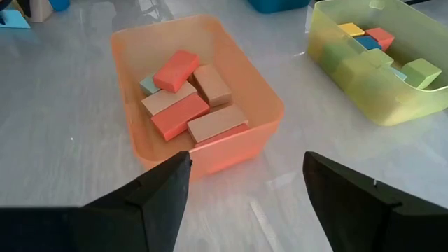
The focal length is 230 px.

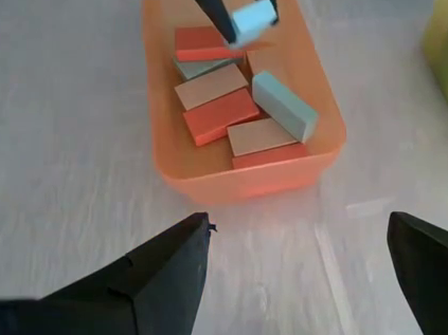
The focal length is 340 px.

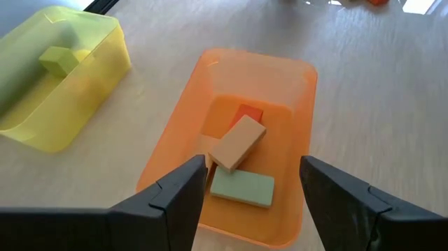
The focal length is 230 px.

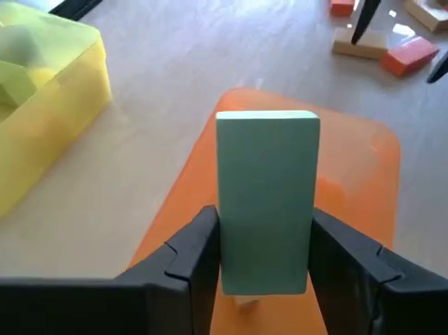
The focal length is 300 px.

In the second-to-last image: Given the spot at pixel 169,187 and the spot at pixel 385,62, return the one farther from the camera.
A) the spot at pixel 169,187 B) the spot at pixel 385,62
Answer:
B)
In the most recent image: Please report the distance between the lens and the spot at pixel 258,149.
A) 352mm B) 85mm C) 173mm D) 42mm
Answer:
B)
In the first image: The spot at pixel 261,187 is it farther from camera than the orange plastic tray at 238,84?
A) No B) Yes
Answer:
A)
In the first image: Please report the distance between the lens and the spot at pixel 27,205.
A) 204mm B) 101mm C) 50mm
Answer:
A)
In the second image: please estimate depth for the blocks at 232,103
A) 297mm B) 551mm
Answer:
A)
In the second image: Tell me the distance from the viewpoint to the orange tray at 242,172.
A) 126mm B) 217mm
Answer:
B)
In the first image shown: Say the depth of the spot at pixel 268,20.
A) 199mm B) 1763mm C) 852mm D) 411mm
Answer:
D)
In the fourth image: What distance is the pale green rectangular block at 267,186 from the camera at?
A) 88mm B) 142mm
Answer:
A)
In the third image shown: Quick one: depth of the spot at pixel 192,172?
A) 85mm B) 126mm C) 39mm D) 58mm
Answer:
A)
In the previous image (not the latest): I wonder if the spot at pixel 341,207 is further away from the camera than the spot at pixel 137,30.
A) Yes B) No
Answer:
B)
